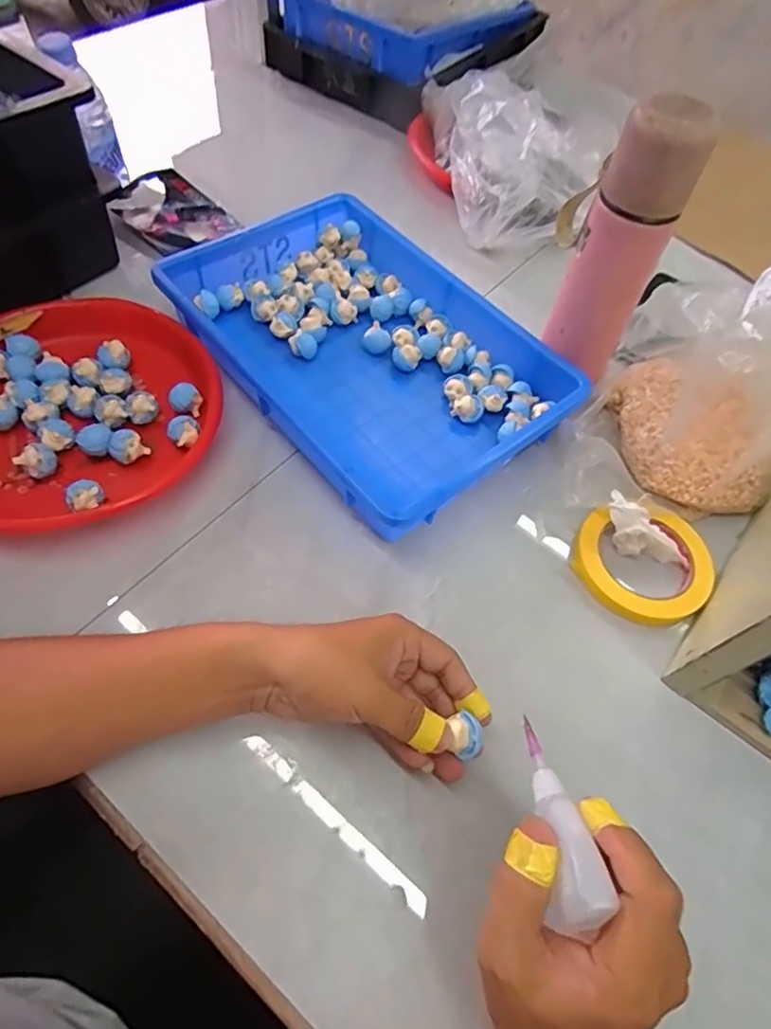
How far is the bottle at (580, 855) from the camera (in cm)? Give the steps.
Endpoints: (528, 720), (549, 929)
Real size ~ 10.3 cm
Size in pixels = sqrt((549 - 528)**2 + (929 - 720)**2) = 210 px
Focal length ~ 580 px
Depth = focal length * real size / size in pixels = 580 * 10.3 / 210 = 28.4 cm
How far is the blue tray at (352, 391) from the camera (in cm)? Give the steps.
Endpoints: (260, 222), (490, 474)
Real size ~ 33.4 cm
Size in pixels = sqrt((490 - 260)**2 + (474 - 222)**2) = 341 px
Depth = focal length * real size / size in pixels = 580 * 33.4 / 341 = 56.8 cm
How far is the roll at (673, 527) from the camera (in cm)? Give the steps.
Endpoints: (569, 564), (713, 564)
Real size ~ 12.1 cm
Size in pixels = 713 - 569 = 144 px
Depth = focal length * real size / size in pixels = 580 * 12.1 / 144 = 48.7 cm
